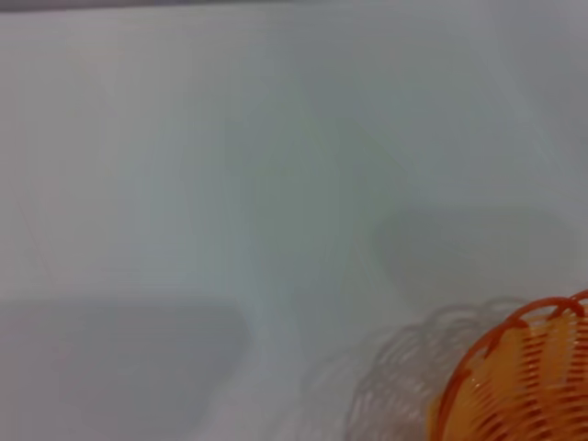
Need to know if the spot at pixel 299,414 is further from the camera than the spot at pixel 547,235. True or false?

False

Need to know if the spot at pixel 537,287 is further from the camera than the spot at pixel 195,254. True or false?

True

How far back from the lens is the spot at pixel 370,286? Use m. No need to be exact. Just the number.

0.25

Estimate the distance from the camera to the spot at pixel 569,264. Use m. No need to be exact. Just the number.

0.29

how far away is the spot at pixel 220,199 from the camera in this shot
Use m. No need to be exact. Just the number.

0.25

From the spot at pixel 220,199, how far is the spot at pixel 299,414? Use m. No need to be exact. Just the number.

0.10

